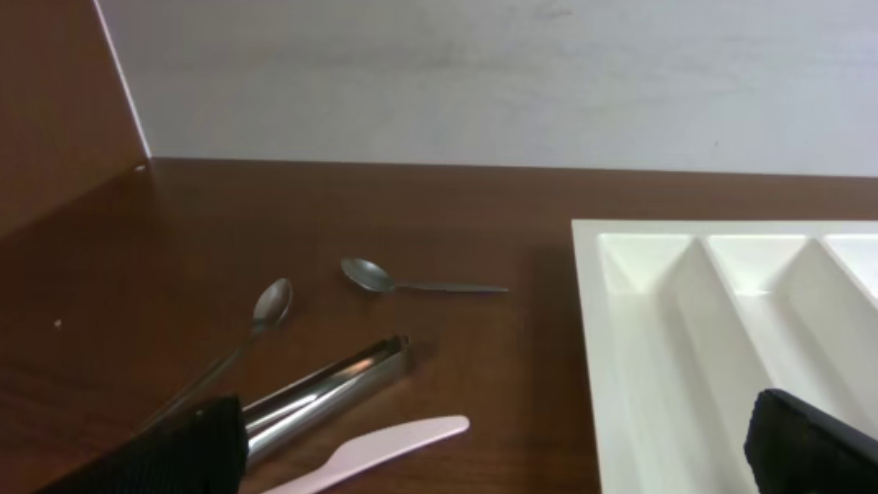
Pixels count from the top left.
In the left-right direction, the pale utensil located at column 394, row 440 is displaced from the claw by 5.8 cm to the left.
In the left-right direction, the spoon located at column 361, row 270 is displaced from the claw by 11.0 cm to the left.
From the wrist cam's viewpoint, getting the tool on the pale utensil located at column 394, row 440 means going down.
The approach depth from the fingertips to the pale utensil located at column 394, row 440 is about 14.4 cm.
